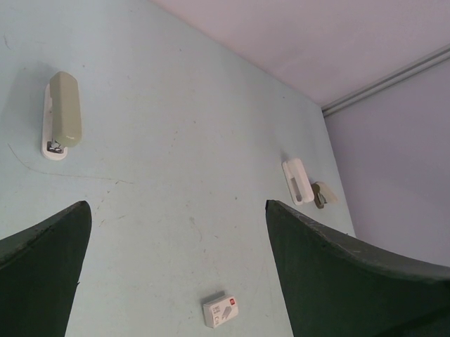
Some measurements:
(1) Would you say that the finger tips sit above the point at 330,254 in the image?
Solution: Yes
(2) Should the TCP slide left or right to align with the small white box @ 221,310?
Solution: Right
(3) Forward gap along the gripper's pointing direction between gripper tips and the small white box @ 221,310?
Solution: About 3.7 centimetres
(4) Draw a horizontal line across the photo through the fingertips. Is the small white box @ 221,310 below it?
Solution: Yes
